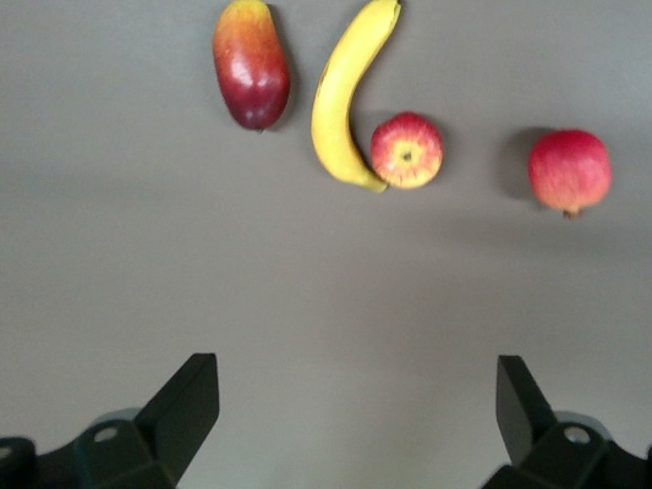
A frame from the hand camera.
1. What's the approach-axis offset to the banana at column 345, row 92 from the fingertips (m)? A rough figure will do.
About 0.30m.
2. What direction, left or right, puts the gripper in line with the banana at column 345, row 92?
Going by the photo, left.
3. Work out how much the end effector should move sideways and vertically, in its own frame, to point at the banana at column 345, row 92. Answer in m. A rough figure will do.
Move the gripper 0.03m to the left and 0.14m up.
